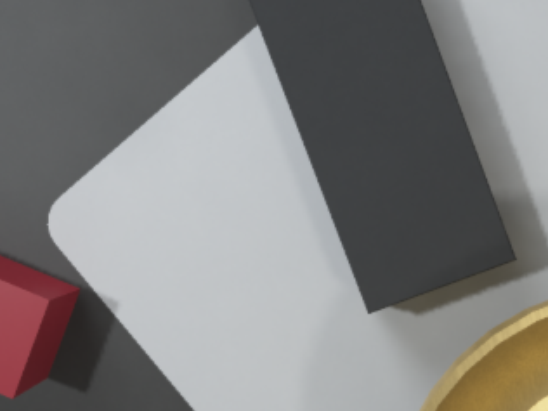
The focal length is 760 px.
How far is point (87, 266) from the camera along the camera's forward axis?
315 millimetres

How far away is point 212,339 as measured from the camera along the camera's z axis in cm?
30.9

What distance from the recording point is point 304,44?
270mm

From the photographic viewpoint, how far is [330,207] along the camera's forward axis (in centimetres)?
27.0

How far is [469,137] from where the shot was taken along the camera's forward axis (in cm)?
26.3

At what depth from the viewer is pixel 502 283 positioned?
294mm

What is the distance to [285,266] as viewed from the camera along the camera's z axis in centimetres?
30.5

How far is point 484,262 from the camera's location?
0.865 feet

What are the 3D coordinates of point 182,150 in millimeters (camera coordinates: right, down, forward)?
(-36, -22, 309)

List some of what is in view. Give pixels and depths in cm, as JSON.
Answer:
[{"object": "box", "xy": [373, 104], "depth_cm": 26.7}]
